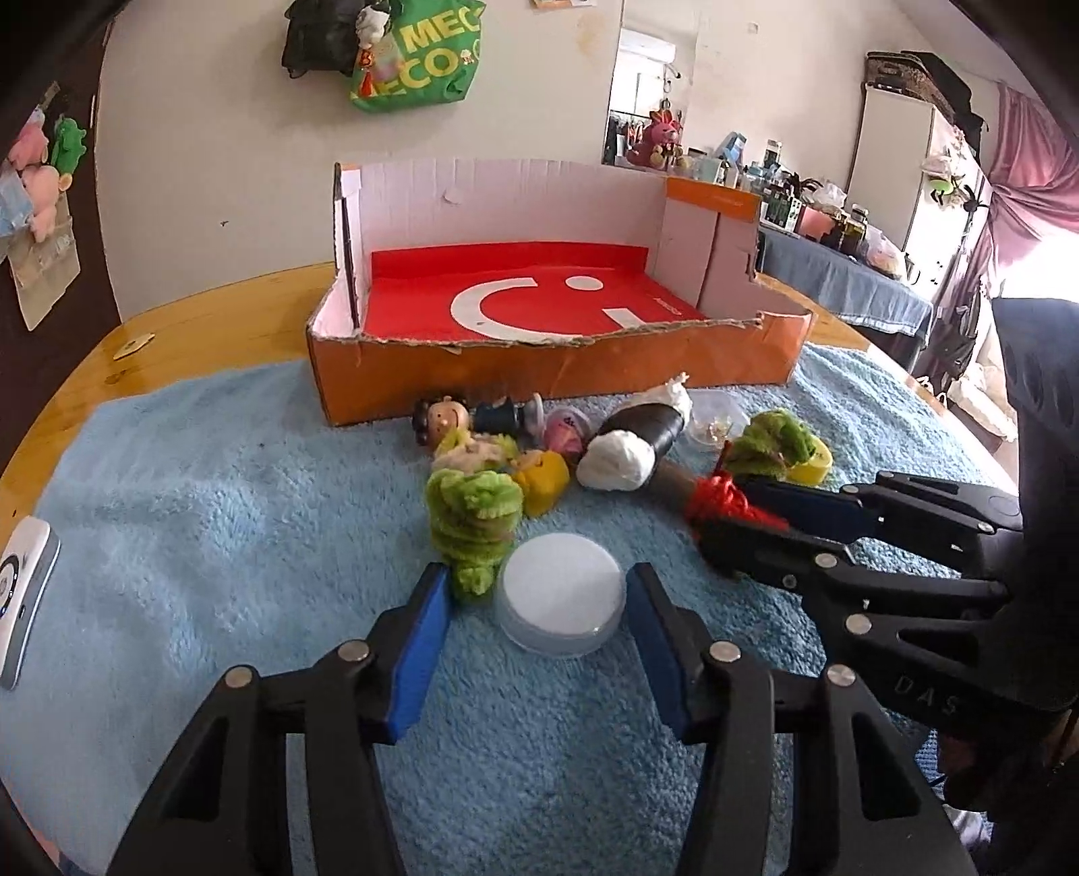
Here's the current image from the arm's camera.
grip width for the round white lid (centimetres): 3.7
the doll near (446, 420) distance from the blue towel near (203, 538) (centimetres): 11.1
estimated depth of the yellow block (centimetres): 13.8
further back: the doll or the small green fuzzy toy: doll
